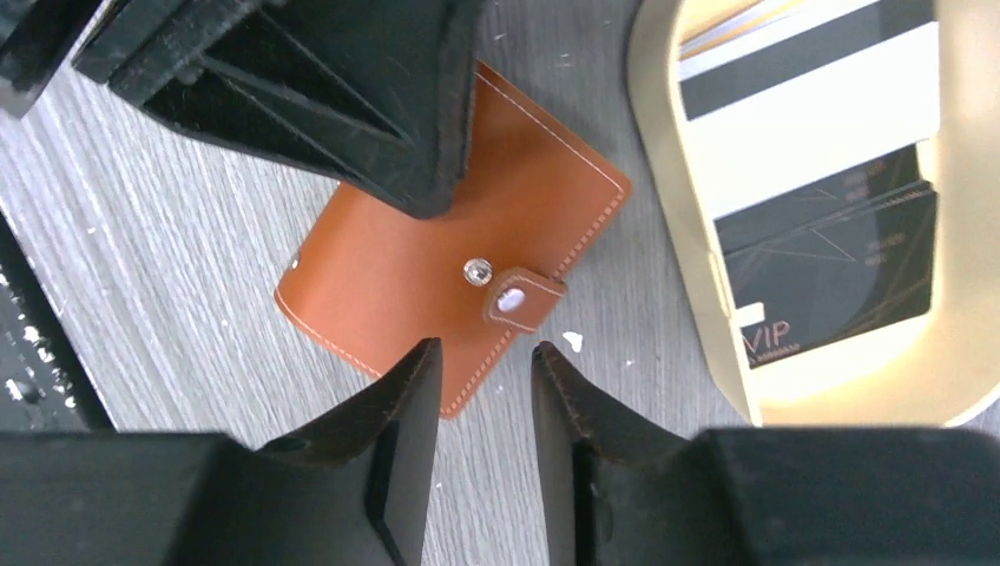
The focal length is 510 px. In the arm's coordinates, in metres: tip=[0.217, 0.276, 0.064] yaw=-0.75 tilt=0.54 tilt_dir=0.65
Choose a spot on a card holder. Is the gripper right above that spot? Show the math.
Card holder: pixel (376, 291)
Spot straight below the gripper: (478, 323)
Offset right in the image ≈ -0.033 m
Offset up in the image ≈ 0.012 m
Image right, in the arm's axes = (cos(yaw), sin(yaw)) = (cos(-0.75), sin(-0.75)) = (0.732, -0.682)
Image up, in the arm's axes = (-sin(yaw), cos(yaw)) = (0.682, 0.732)
Move = offset right · image right + offset up · image up = -0.033 · (0.732, -0.682) + 0.012 · (0.682, 0.732) = (-0.016, 0.031) m
Target = tip + move = (0.217, 0.276) + (-0.016, 0.031) = (0.201, 0.307) m
Distance to move = √((-0.016)² + 0.031²) = 0.035 m
Lined up (within 0.02 m)? 0.035 ≥ 0.02, so no
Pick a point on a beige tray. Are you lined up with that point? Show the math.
Beige tray: pixel (910, 372)
Spot straight below the gripper: (478, 323)
Offset right in the image ≈ 0.177 m
Offset up in the image ≈ -0.033 m
Image right, in the arm's axes = (cos(yaw), sin(yaw)) = (cos(-0.75), sin(-0.75)) = (0.732, -0.682)
Image up, in the arm's axes = (-sin(yaw), cos(yaw)) = (0.682, 0.732)
Move = offset right · image right + offset up · image up = 0.177 · (0.732, -0.682) + (-0.033) · (0.682, 0.732) = (0.107, -0.145) m
Target = tip + move = (0.217, 0.276) + (0.107, -0.145) = (0.324, 0.131) m
Distance to move = √(0.107² + (-0.145)²) = 0.180 m
Lined up (within 0.02 m)? 0.180 ≥ 0.02, so no
